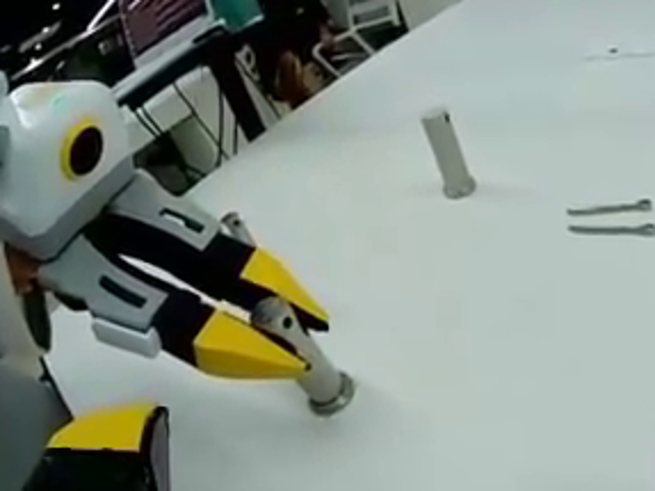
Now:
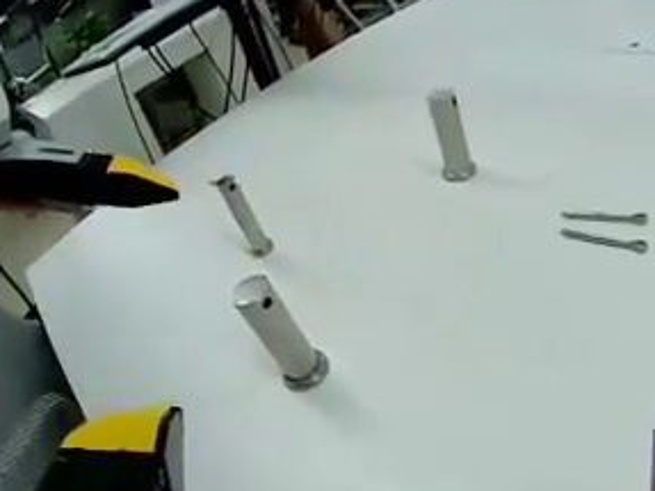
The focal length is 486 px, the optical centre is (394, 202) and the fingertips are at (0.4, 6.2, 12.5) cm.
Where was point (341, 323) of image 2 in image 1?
[361, 344]
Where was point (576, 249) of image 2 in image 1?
[582, 244]
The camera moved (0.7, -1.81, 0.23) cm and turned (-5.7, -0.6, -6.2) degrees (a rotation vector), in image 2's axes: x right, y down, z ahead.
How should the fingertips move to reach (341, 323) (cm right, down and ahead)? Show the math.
Same point in image 1: (361, 344)
Lens distortion: small
With the camera's turn undone = (361, 344) rotated by (5.7, 0.6, 6.2) degrees = (355, 289)
Disparity in y = 289 - 323 = -34 px
Pixels from centre = 289 - 202 = 87 px
Depth = (focal length × move down - pixels from centre × move ahead) / disparity = (486 × (-1.81) - 87 × 0.23) / (-34) = (-879.66 - 20.01) / (-34) = -899.67 / (-34) = 26.5 cm
Right of the camera ≈ -3.0 cm
Down from the camera ≈ 6.7 cm
From the fingertips = (right, down, depth) - fingertips = (-3.0, 6.7, 26.5) - (0.4, 6.2, 12.5) = (-3.4, 0.5, 14.0) cm
Would the fingertips close on that exact spot? no
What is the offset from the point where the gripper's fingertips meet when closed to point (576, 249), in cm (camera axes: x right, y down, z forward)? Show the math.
Same point in image 1: (582, 244)
Lens distortion: small
With the camera's turn undone = (582, 244) rotated by (5.7, 0.6, 6.2) degrees = (584, 216)
Disparity in y = 216 - 249 = -33 px
Pixels from centre = 216 - 202 = 14 px
Depth = (focal length × move down - pixels from centre × move ahead) / disparity = (486 × (-1.81) - 14 × 0.23) / (-33) = (-879.66 - 3.22) / (-33) = -882.88 / (-33) = 26.8 cm
Right of the camera ≈ 10.6 cm
Down from the camera ≈ 2.7 cm
From the fingertips = (right, down, depth) - fingertips = (10.6, 2.7, 26.8) - (0.4, 6.2, 12.5) = (10.2, -3.5, 14.3) cm
Would the fingertips close on that exact spot? no
